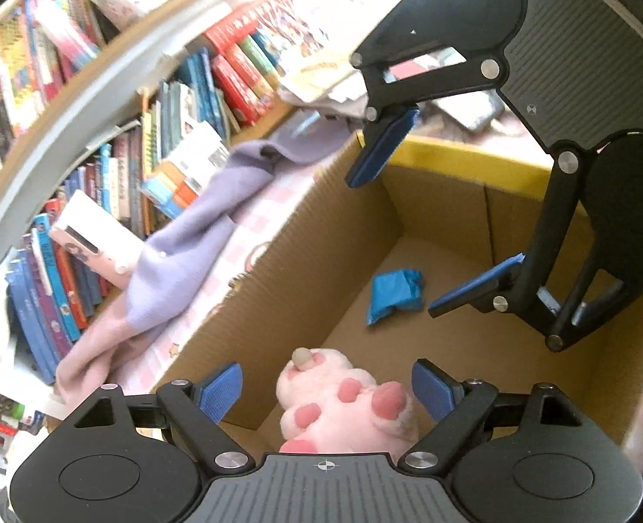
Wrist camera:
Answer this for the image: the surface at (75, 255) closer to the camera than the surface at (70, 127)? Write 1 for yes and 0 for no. 1
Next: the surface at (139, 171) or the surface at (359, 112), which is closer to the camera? the surface at (359, 112)
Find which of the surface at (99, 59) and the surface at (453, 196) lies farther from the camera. the surface at (99, 59)
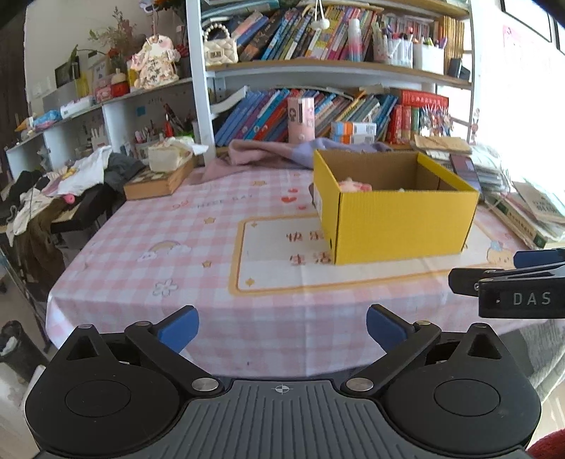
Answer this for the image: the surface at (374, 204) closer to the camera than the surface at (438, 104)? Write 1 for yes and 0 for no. 1
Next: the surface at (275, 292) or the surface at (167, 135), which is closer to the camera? the surface at (275, 292)
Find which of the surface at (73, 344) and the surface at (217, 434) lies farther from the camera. the surface at (73, 344)
